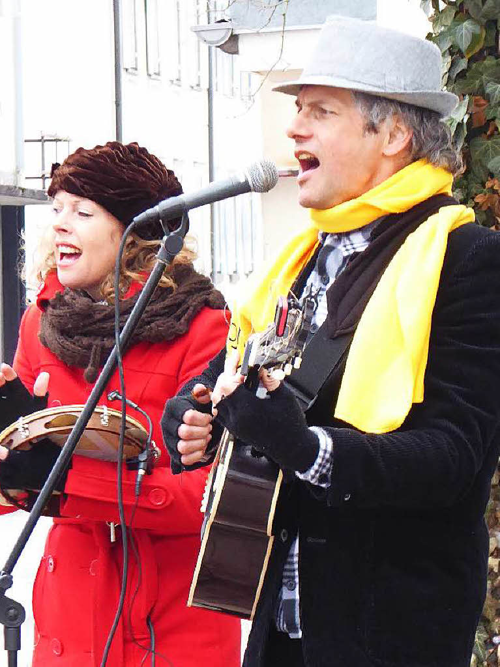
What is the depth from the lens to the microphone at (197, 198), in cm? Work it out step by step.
Opposite edges: (137, 226), (277, 170)
Real size across the view ≈ 30.1 cm
Size in pixels = √((277 − 137)² + (226 − 170)²) = 151 px
Focal length ≈ 2130 px
Distance = focal length × real size / size in pixels = 2130 × 30.1 / 151 = 424.6 cm
